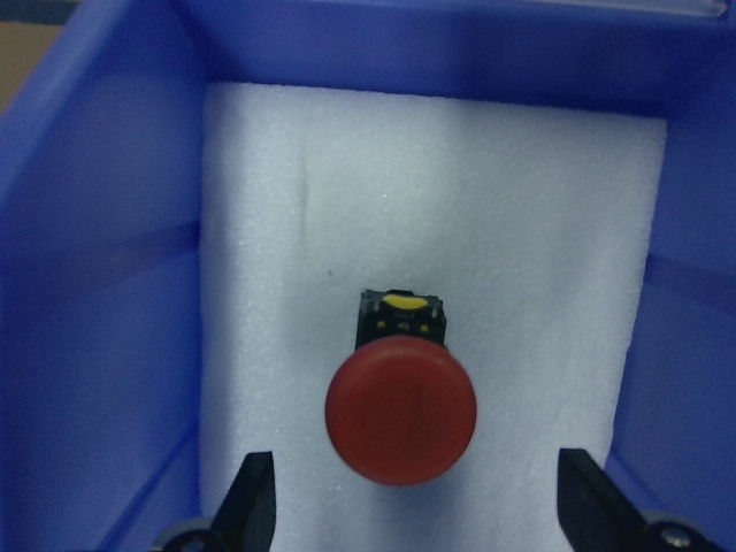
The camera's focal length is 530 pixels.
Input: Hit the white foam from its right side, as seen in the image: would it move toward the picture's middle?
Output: Yes.
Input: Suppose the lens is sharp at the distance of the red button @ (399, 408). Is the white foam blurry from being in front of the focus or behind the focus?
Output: Behind the focus.
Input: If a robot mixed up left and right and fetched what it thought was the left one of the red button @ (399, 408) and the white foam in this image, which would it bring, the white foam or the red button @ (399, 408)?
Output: The white foam.
